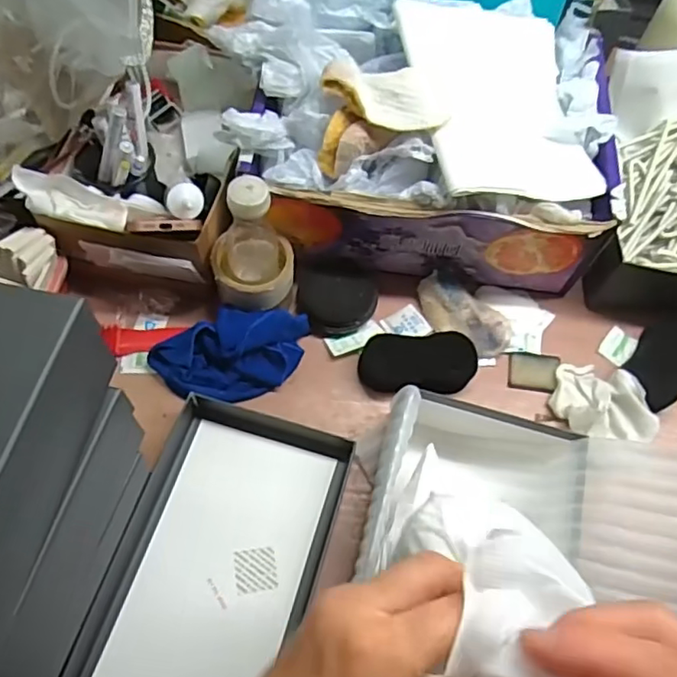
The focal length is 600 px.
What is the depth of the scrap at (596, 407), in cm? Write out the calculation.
Edge pixels: (547, 404), (657, 416)
Physical size ≈ 12.3 cm
Apparent size = √((657 − 547)² + (416 − 404)²) = 111 px
Depth = focal length × physical size ÷ apparent size = 600 × 12.3 ÷ 111 = 66.5 cm
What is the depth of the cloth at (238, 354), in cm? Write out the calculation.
Edge pixels: (148, 352), (301, 357)
Physical size ≈ 17.0 cm
Apparent size = √((301 − 148)² + (357 − 352)²) = 153 px
Depth = focal length × physical size ÷ apparent size = 600 × 17.0 ÷ 153 = 66.7 cm
